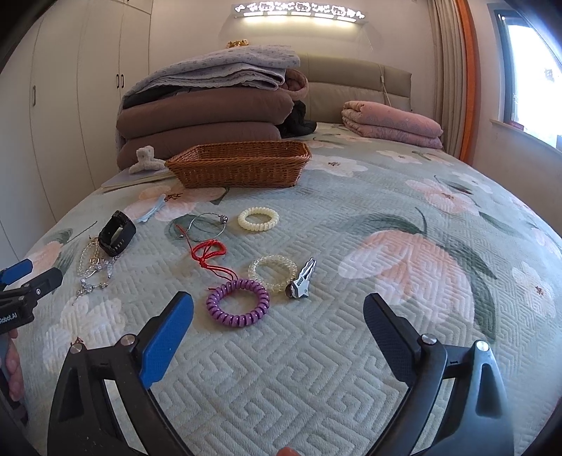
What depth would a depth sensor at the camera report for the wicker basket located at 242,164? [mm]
Seen from the camera, the wicker basket located at 242,164 lies at a depth of 361 millimeters.
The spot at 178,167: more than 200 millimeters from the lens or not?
yes
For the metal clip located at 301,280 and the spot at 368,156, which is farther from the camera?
Checking the metal clip located at 301,280 against the spot at 368,156, the farther from the camera turns out to be the spot at 368,156.
